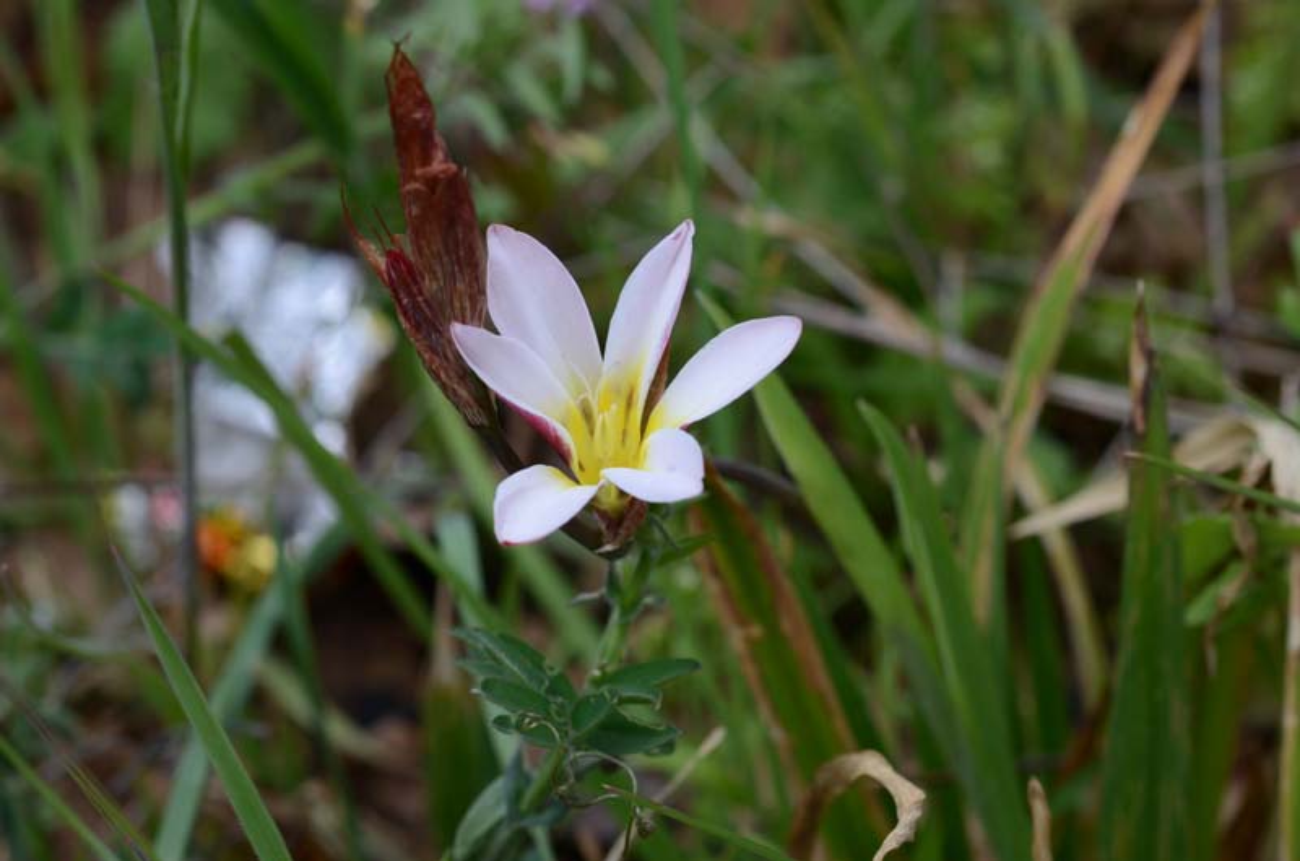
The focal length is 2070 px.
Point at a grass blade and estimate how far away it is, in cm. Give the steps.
Position in the image: (1148, 650)
Opposite edges: (1143, 309), (1148, 855)
Apparent size = √((1148 − 1143)² + (855 − 309)²) = 546 px
Physical size ≈ 8.1 cm
Distance from the camera = focal length × physical size / apparent size = 2070 × 8.1 / 546 = 30.7 cm
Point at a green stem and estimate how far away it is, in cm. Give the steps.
Position in the image: (602, 661)
Opposite edges: (530, 811), (641, 567)
Apparent size = √((641 − 530)² + (811 − 567)²) = 268 px
Physical size ≈ 3.4 cm
Distance from the camera = focal length × physical size / apparent size = 2070 × 3.4 / 268 = 26.3 cm
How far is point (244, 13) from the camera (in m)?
0.363
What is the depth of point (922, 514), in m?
0.300
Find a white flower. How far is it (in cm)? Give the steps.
Position in the image: (605, 384)
Opposite edges: (485, 380), (793, 348)
Apparent size = √((793 − 485)² + (380 − 348)²) = 310 px
Physical size ≈ 3.7 cm
Distance from the camera = focal length × physical size / apparent size = 2070 × 3.7 / 310 = 24.7 cm
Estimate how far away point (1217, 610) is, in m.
0.315
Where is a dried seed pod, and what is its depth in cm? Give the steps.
Position in the image: (433, 244)
Opposite edges: (397, 46), (465, 419)
Apparent size = √((465 − 397)² + (419 − 46)²) = 379 px
Physical size ≈ 4.6 cm
Distance from the camera = focal length × physical size / apparent size = 2070 × 4.6 / 379 = 25.1 cm
